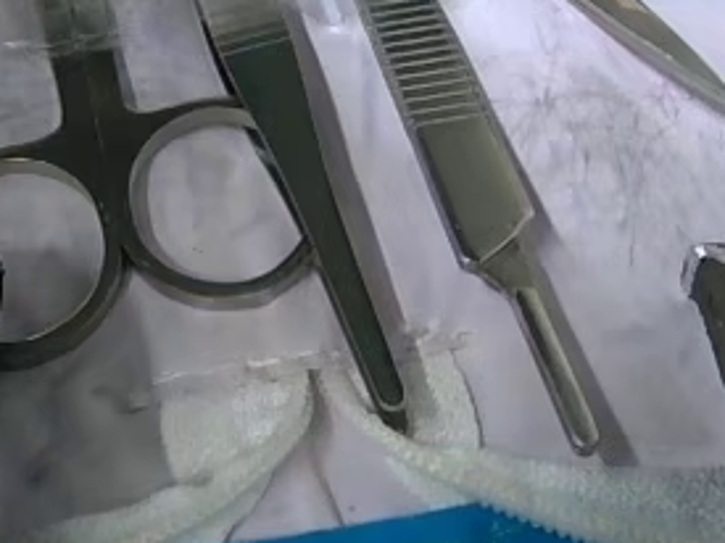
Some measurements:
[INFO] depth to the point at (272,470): 10.2 centimeters
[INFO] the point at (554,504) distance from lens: 10.4 centimeters
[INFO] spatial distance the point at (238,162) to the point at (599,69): 5.0 centimeters
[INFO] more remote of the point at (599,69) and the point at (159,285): The point at (599,69)
